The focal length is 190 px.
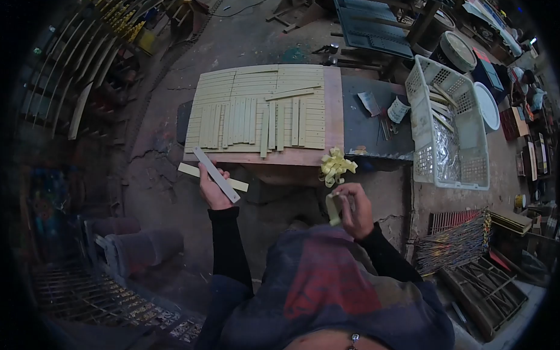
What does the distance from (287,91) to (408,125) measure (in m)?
0.485

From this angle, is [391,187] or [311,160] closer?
[311,160]

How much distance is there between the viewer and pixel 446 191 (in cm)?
119.4

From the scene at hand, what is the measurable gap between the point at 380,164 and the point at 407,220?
0.638m

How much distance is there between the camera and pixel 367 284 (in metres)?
0.217

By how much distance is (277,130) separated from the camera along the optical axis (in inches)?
24.46

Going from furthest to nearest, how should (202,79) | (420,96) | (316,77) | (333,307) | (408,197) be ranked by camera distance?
(408,197), (202,79), (316,77), (420,96), (333,307)

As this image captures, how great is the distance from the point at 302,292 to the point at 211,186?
0.278 meters

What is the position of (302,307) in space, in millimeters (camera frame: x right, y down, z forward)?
(26, 167, 189)

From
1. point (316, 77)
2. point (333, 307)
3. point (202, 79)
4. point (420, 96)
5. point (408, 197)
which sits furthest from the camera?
point (408, 197)

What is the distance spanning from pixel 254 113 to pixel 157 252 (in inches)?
58.07

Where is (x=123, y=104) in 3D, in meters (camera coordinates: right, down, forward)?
(-2.523, -1.117, 2.022)

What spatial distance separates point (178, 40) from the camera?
189.0 centimetres

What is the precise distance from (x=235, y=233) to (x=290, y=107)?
0.456 meters

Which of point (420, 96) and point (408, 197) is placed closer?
point (420, 96)

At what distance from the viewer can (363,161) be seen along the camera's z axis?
1.157 m

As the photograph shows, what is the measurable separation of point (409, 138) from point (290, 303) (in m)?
0.685

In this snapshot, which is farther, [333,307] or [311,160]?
[311,160]

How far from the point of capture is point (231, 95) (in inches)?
26.34

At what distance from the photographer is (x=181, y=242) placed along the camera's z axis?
161.8cm

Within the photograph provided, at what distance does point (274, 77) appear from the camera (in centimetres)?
65.3

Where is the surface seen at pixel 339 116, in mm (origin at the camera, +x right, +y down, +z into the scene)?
(207, -205, 610)

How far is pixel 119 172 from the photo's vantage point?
189.3 centimetres
